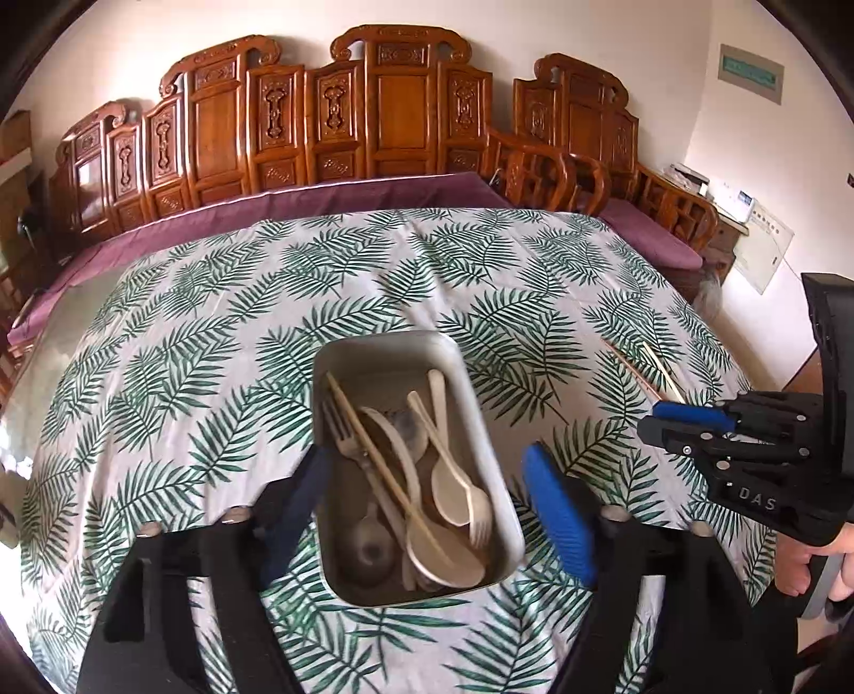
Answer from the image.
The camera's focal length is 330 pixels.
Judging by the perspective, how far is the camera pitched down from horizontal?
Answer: ~46°.
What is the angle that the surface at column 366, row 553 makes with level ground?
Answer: ~7°.
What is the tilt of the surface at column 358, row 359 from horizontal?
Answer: ~84°.
